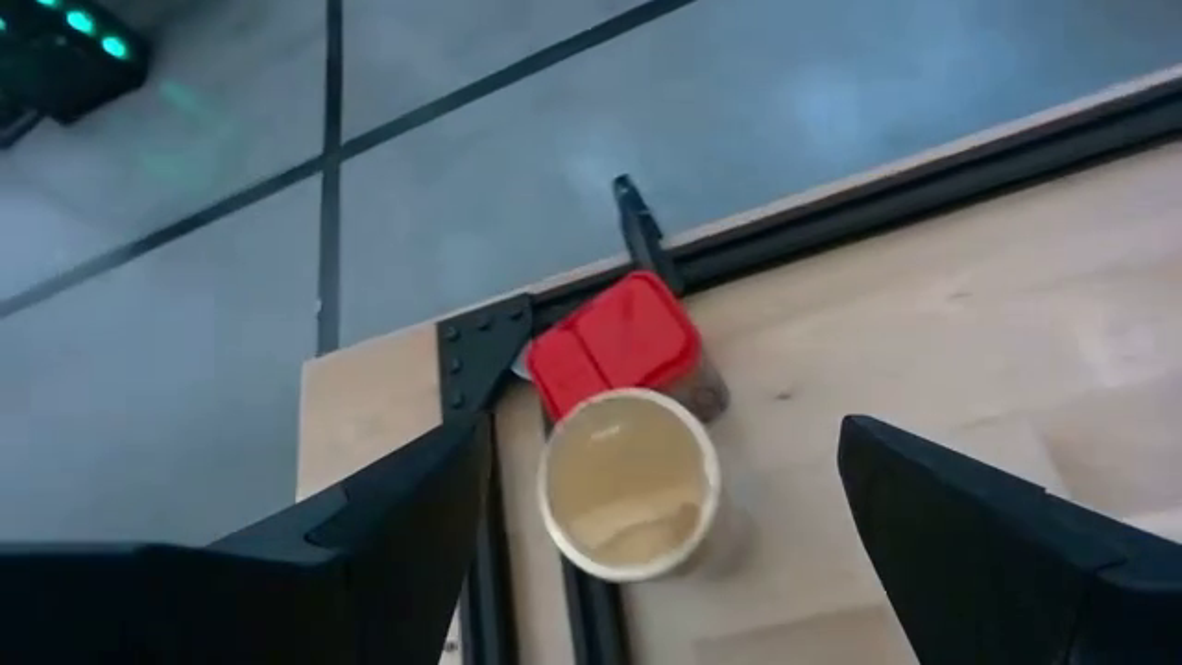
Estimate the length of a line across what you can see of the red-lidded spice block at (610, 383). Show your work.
Actual span ≈ 6.3 cm
Edges: (555, 418), (694, 331)
Span in pixels = √((694 − 555)² + (418 − 331)²) = 164 px
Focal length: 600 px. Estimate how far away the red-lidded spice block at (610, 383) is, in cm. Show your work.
Depth = focal length × actual span / span in pixels = 600 × 6.3 / 164 = 23.0 cm
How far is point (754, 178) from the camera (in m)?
1.242
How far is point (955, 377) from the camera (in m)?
0.262
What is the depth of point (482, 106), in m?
1.611
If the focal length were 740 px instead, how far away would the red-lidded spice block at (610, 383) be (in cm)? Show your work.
Depth = focal length × actual span / span in pixels = 740 × 6.3 / 164 = 28.4 cm
